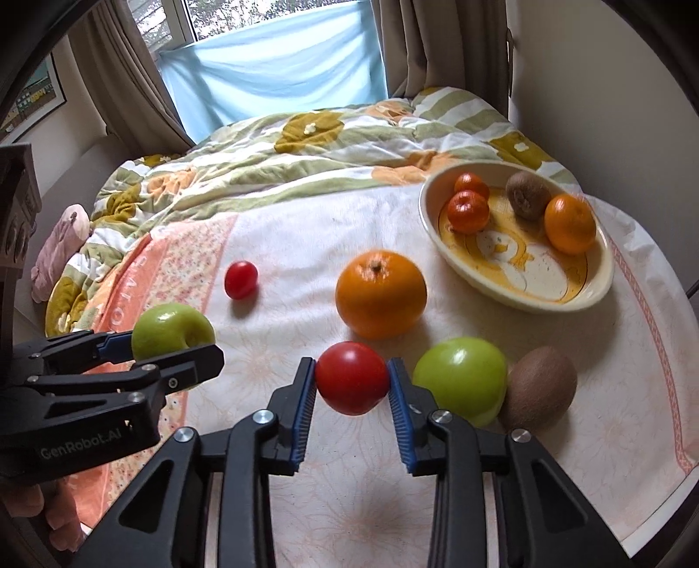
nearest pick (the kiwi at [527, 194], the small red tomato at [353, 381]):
small red tomato
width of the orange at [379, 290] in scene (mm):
58
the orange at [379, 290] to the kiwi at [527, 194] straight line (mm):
184
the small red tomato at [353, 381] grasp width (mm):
32
